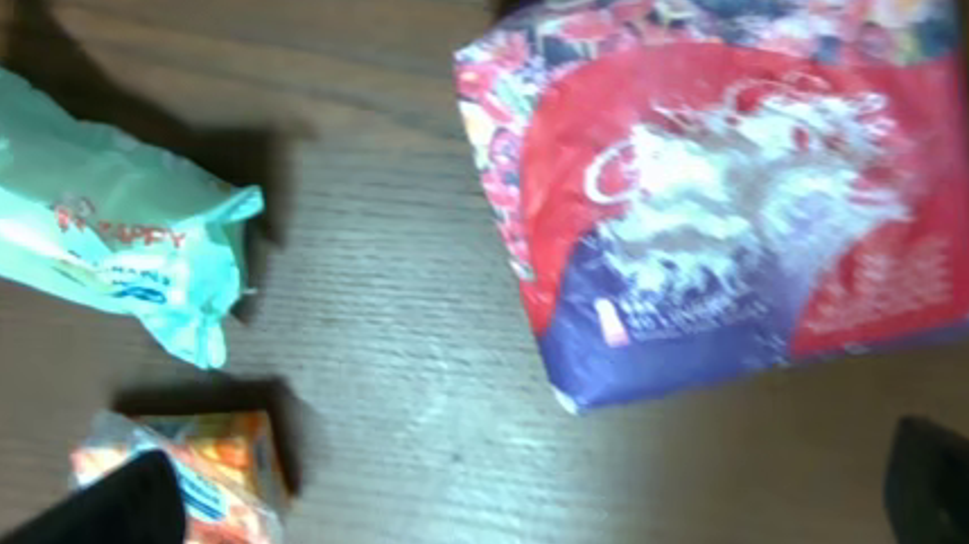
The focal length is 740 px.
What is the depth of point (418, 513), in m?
0.312
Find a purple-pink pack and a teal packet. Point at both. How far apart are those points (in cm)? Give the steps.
Purple-pink pack: pixel (712, 100), depth ≈ 19.3 cm
Teal packet: pixel (59, 204), depth ≈ 22.9 cm
Gap across the image ≈ 19.7 cm
Depth gap = 22.9 - 19.3 = 3.6 cm
Straight-line distance = √(gap across the image² + depth gap²) = √(19.7² + 3.6²) = 20.0 cm
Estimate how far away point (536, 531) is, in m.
0.311
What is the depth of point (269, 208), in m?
0.271
